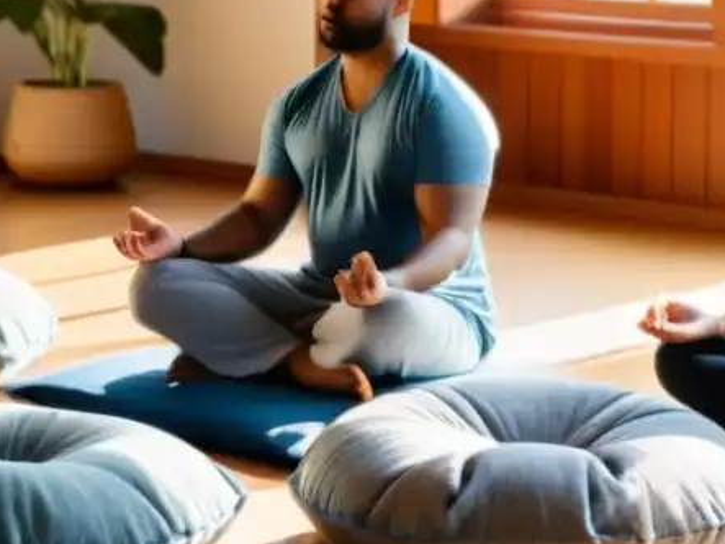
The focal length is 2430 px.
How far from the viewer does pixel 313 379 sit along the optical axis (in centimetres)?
473

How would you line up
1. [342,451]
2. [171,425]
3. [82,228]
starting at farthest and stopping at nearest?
1. [82,228]
2. [171,425]
3. [342,451]

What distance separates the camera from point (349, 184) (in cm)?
480

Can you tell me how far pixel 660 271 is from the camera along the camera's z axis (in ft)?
20.8

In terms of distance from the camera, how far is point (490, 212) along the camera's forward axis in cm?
730

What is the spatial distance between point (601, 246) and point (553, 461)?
123 inches

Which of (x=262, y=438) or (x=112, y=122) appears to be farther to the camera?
(x=112, y=122)

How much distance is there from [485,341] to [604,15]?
2711mm

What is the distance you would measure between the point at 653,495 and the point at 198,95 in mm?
4641

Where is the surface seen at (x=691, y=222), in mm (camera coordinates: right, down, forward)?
(940, -145, 7039)

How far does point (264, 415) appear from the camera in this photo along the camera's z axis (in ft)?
14.8

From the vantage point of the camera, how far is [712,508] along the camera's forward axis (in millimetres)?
3665

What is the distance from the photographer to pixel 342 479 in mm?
3716

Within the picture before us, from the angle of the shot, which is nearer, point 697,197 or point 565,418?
point 565,418

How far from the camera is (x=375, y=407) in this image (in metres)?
3.92

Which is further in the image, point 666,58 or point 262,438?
point 666,58

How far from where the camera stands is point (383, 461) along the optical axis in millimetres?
3689

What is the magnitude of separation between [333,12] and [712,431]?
4.13ft

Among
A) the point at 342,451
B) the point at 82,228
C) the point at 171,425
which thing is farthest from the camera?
the point at 82,228

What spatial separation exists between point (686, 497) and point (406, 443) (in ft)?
1.39

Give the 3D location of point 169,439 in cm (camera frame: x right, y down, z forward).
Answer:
(-30, 26, 376)

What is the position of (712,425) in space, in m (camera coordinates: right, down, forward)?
(0.56, 0.24, 3.93)

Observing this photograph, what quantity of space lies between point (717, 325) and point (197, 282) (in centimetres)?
109
